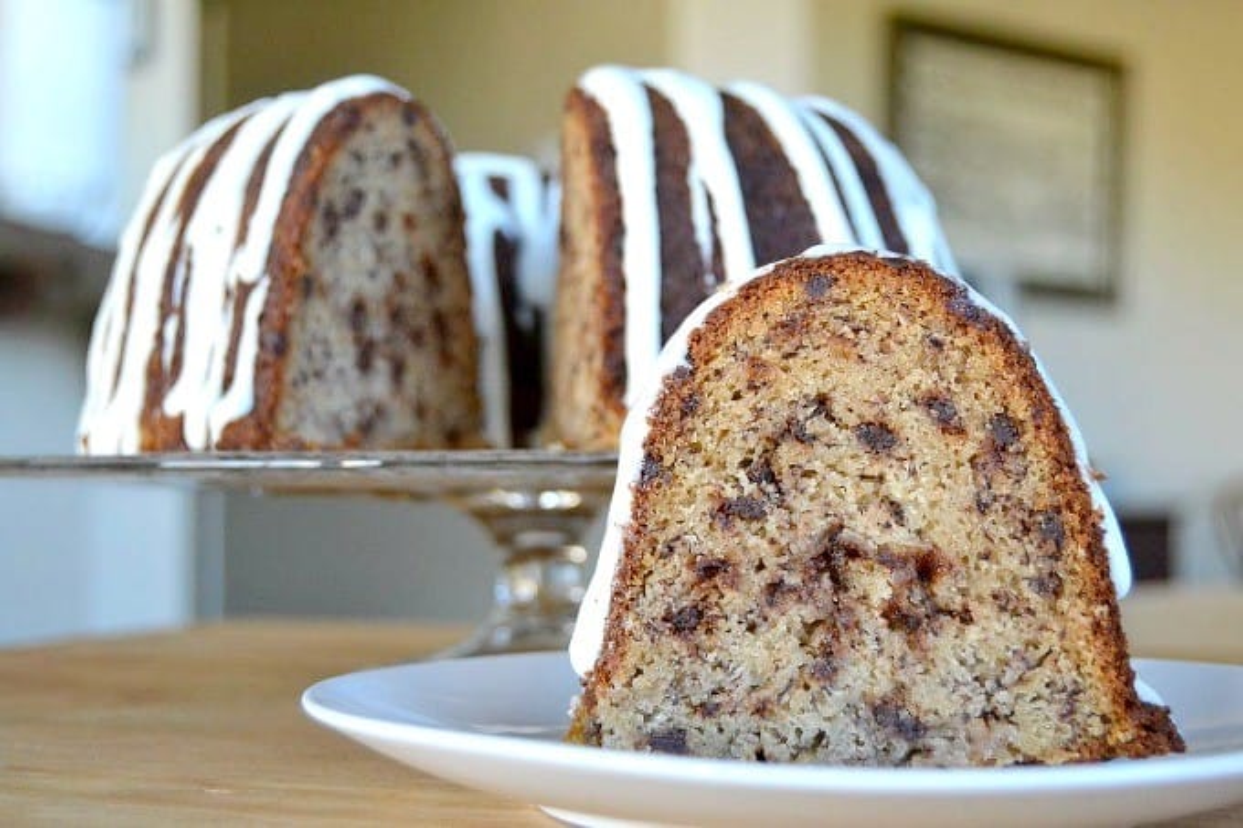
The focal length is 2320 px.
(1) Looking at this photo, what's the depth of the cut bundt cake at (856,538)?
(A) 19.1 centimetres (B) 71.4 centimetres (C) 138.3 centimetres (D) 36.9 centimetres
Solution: D
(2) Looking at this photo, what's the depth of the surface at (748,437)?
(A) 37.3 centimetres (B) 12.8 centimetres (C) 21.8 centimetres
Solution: A
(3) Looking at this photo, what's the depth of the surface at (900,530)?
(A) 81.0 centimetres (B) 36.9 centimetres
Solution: B
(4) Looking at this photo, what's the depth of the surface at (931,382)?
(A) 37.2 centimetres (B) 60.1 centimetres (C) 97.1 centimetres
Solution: A
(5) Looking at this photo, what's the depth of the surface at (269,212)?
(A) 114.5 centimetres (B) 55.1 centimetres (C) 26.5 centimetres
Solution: B
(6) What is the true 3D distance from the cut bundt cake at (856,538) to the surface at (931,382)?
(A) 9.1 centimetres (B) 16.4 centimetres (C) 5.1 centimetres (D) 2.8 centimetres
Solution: D
